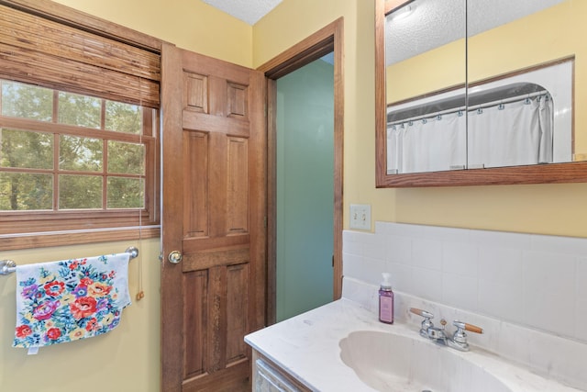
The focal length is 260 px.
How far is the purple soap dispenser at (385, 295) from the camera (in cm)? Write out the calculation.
Edge pixels: (386, 272), (385, 323)
Physical span ≈ 19.0 cm
Span in pixels = √((386 - 385)² + (323 - 272)²) = 51 px
Distance = focal length × physical span / span in pixels = 260 × 19.0 / 51 = 96.9 cm
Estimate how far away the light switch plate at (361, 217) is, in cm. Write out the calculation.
Edge pixels: (360, 204), (360, 230)
Physical span ≈ 11.7 cm
Span in pixels = 230 - 204 = 26 px
Distance = focal length × physical span / span in pixels = 260 × 11.7 / 26 = 117.0 cm
